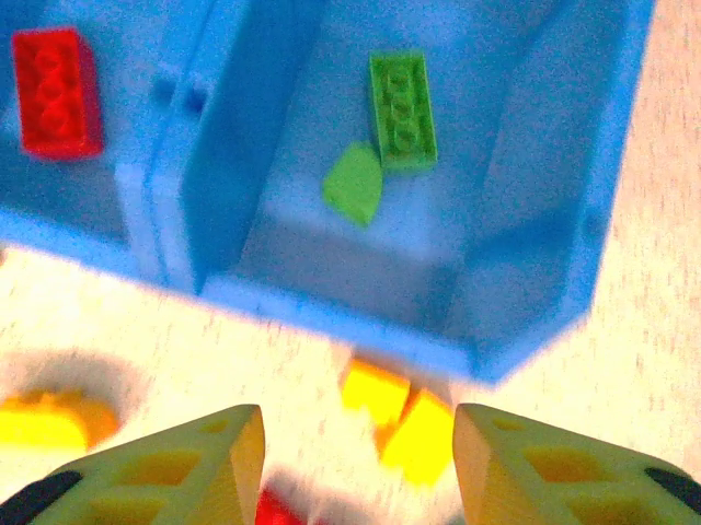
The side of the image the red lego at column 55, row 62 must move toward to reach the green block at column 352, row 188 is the right.
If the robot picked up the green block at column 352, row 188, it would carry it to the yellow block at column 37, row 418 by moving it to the left in the frame.
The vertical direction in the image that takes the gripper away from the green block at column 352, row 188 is down.
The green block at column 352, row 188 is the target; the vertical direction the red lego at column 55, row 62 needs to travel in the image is down.
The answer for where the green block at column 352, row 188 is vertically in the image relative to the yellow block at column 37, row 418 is up.
